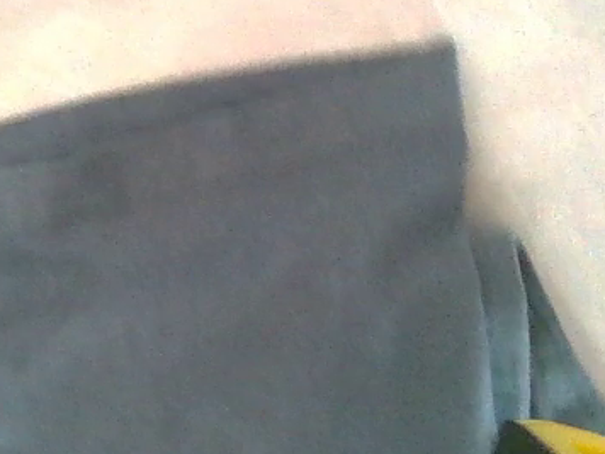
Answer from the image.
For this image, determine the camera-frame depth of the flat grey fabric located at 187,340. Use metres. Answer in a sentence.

The range from the camera to the flat grey fabric located at 187,340 is 0.201 metres.

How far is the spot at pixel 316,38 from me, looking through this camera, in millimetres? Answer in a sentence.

Measured from the camera, the spot at pixel 316,38 is 179 millimetres away.

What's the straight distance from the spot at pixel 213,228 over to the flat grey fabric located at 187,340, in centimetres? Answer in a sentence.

The distance of the spot at pixel 213,228 from the flat grey fabric located at 187,340 is about 3.6 centimetres.

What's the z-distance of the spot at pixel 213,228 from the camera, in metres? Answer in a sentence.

Measured from the camera, the spot at pixel 213,228 is 0.193 metres away.

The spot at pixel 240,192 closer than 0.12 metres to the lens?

no

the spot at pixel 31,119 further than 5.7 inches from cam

yes

